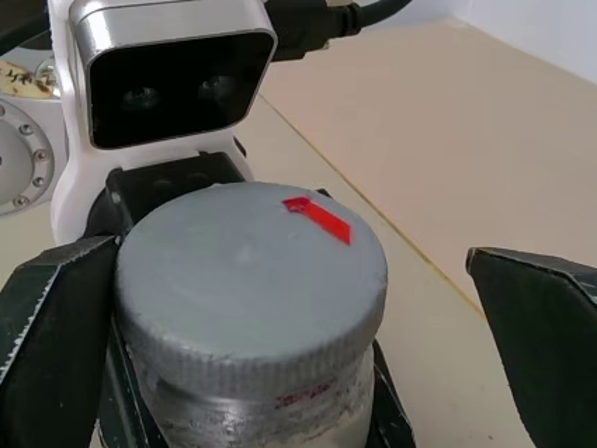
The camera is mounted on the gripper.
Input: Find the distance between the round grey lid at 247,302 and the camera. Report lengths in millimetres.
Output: ~86mm
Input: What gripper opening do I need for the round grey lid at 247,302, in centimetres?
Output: ~4.4cm
